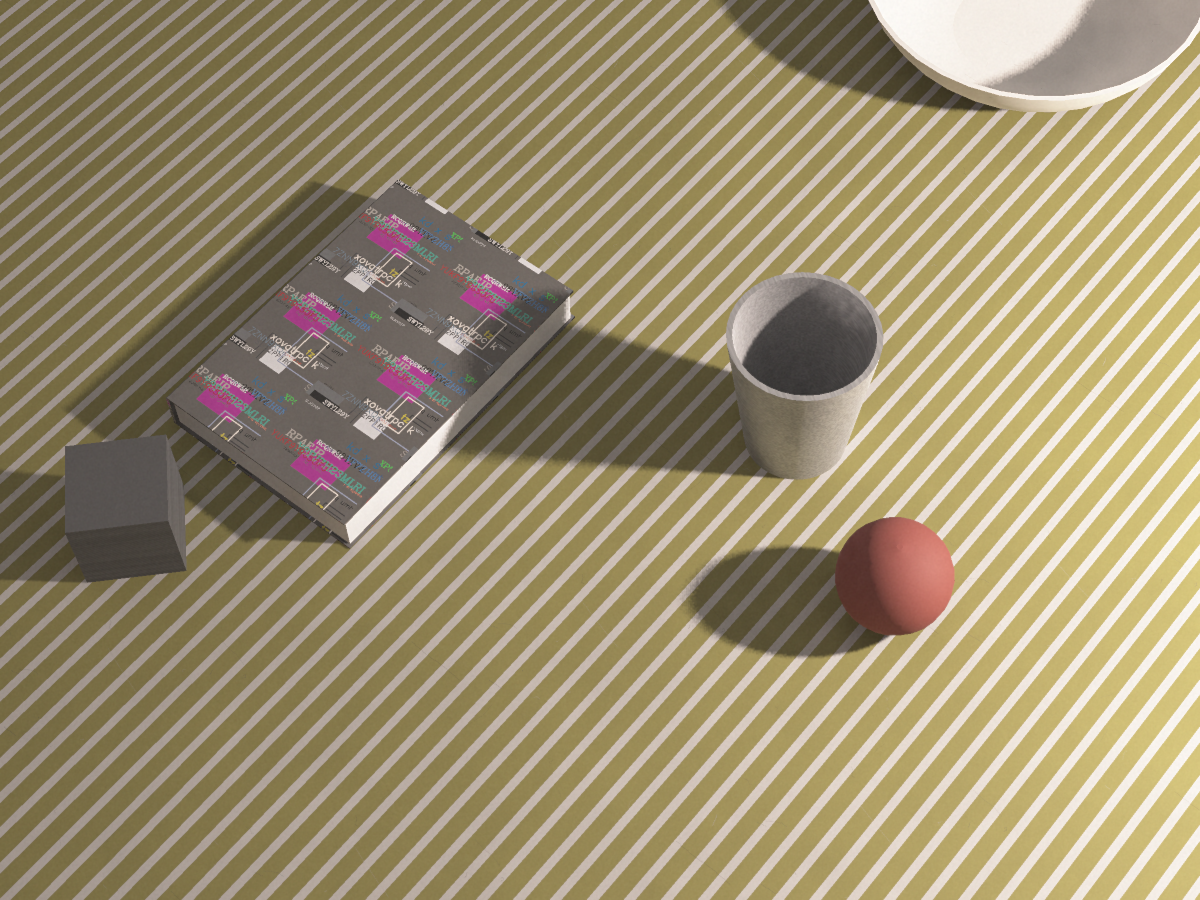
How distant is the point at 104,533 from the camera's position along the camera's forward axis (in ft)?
3.59

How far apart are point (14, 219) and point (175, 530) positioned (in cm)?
24.7

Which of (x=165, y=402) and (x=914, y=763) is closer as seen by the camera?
(x=914, y=763)

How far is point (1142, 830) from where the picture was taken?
1047 mm

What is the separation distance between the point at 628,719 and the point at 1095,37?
1.645 ft

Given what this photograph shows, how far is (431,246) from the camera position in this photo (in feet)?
3.96

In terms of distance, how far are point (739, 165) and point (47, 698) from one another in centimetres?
47.1

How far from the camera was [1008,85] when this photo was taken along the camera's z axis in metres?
1.28

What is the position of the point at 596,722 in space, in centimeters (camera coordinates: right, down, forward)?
(-0.2, 13.0, 108.3)

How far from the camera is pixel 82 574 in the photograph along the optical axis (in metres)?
1.13

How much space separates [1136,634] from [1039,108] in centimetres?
30.0

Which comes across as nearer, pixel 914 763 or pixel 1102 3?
pixel 914 763

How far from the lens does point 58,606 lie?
1.12 meters

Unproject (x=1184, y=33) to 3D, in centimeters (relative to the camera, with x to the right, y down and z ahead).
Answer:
(32.1, -22.9, 125.0)

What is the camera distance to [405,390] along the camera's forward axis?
1158 mm

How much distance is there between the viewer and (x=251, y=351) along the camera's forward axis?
46.17 inches

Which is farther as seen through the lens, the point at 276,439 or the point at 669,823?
the point at 276,439
